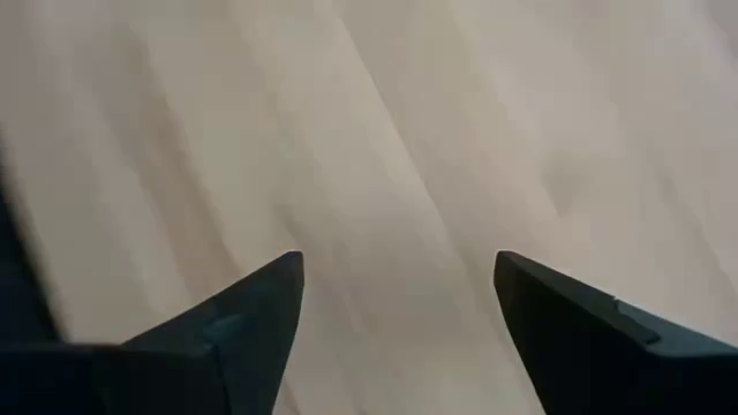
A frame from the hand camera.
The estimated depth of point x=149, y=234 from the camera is 19.2 cm.
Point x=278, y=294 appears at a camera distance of 8.1 cm.
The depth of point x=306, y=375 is 17.4 cm.
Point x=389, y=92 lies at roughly 18.4 cm from the camera.
